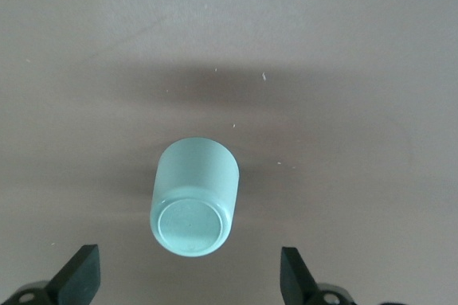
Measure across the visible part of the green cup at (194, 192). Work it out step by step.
Actual size ~ 9.9 cm
Edge pixels: (184, 256), (204, 138)
Size in the image = sqrt((204 - 184)**2 + (256 - 138)**2) = 120 px
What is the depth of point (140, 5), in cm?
23.8
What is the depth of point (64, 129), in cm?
27.3
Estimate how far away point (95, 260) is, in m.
0.146
